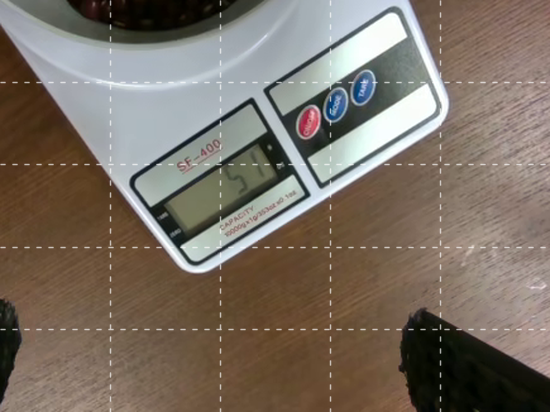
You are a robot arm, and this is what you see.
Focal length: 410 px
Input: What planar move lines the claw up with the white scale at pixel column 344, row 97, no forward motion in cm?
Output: Right: 5.8 centimeters, up: 2.6 centimeters.
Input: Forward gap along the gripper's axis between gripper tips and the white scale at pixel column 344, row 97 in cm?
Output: Approximately 11.5 centimeters.
